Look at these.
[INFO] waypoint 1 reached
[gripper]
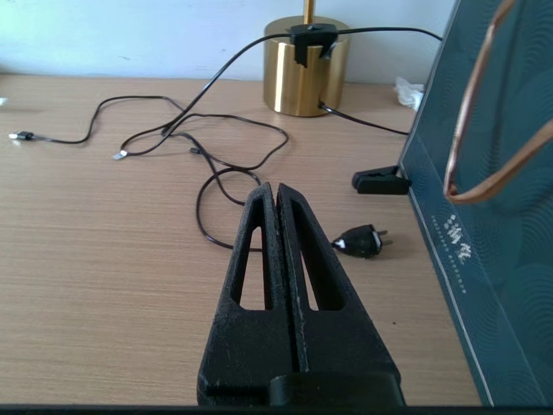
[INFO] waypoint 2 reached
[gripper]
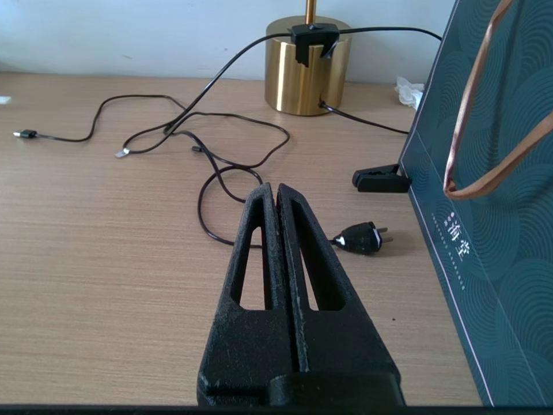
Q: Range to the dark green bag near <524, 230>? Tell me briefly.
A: Estimated at 260 mm.
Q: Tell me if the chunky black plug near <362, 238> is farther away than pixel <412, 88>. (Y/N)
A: N.
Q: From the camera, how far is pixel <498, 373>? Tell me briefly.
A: Roughly 277 mm.
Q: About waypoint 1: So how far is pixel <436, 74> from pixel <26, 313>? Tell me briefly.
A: Looks like 446 mm.
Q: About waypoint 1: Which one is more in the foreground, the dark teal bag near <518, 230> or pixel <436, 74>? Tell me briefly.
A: Looks like the dark teal bag near <518, 230>.
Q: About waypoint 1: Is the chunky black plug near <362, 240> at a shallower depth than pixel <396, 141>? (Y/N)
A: Y.
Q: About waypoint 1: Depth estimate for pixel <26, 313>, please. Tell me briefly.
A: I'd say 309 mm.
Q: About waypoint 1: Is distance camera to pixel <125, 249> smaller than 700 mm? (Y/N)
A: Y.
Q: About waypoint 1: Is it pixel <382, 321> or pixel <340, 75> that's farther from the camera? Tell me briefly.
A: That would be pixel <340, 75>.
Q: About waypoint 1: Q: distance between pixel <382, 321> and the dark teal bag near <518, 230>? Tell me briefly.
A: Approximately 130 mm.
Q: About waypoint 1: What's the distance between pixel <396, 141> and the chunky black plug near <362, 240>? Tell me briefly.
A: Close to 219 mm.
